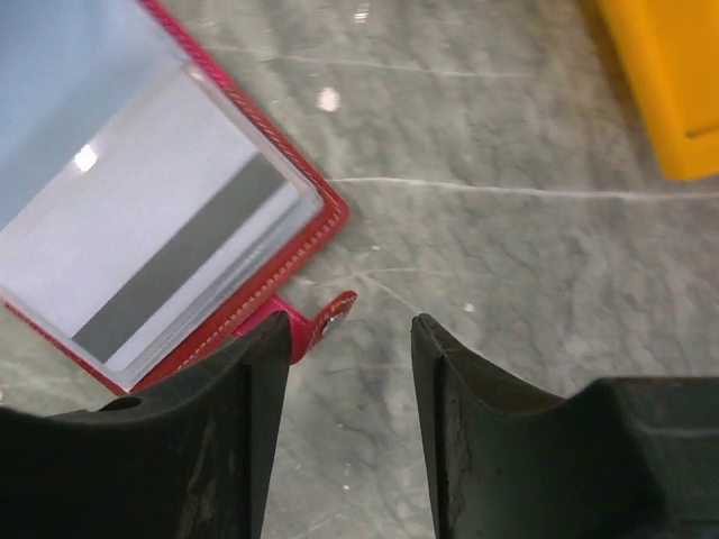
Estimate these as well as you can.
**Question:** Tell me how far it is between point (669, 97) and point (193, 303). [cm] A rough figure will do.
**Answer:** 17 cm

**Question:** Let me check the distance from point (488, 92) to point (52, 69). [cm] A rough figure will do.
**Answer:** 14 cm

**Question:** I want to know how far point (52, 69) is from the camera. [cm] A rough figure will do.
**Answer:** 12 cm

**Question:** How far back from the lens is point (193, 303) (cm)? A rough figure will do.
**Answer:** 15 cm

**Question:** camera to point (669, 97) distance pls
[cm] A rough figure will do.
**Answer:** 14 cm

**Question:** Along the viewing direction, how far away is point (330, 266) (cm)? A rough figure will do.
**Answer:** 17 cm

**Question:** Depth-wise, which is further back, point (198, 426) or point (488, 92)?
**Answer:** point (488, 92)

